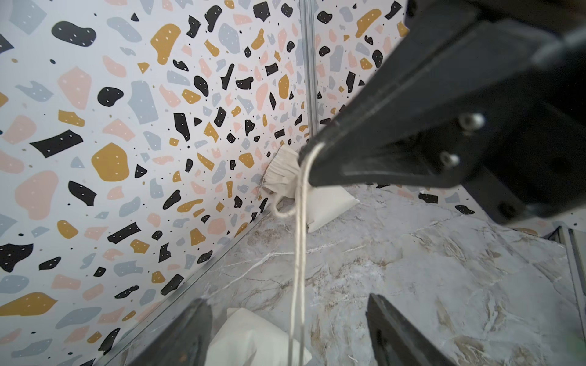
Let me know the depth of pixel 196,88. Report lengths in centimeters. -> The camera is 45.7 cm from pixel 196,88.
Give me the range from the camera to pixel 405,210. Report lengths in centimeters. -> Around 64.3 cm.
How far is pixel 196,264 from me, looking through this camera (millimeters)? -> About 580 mm from the camera.
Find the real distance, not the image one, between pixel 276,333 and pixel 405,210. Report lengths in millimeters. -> About 507 mm, straight-line.
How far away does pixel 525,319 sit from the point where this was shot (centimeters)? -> It's about 39.7 cm away.
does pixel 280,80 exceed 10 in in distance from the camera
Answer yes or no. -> yes
